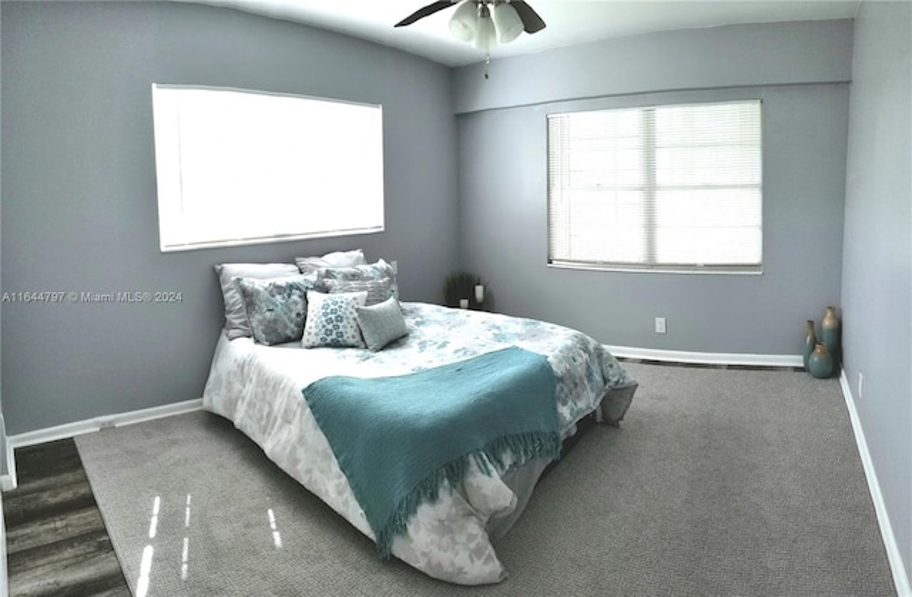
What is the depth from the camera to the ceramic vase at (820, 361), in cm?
482.0
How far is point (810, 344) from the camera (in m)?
5.000
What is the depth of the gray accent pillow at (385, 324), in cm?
400.4
